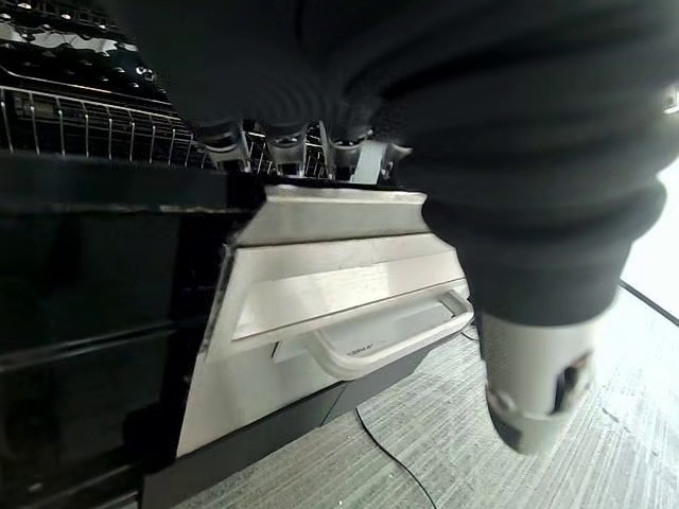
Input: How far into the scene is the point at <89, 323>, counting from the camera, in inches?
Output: Approximately 4.5in
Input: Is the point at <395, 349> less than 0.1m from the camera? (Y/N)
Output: N
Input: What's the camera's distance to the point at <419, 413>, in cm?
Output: Approximately 86.6cm
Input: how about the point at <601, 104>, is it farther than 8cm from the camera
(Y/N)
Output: N
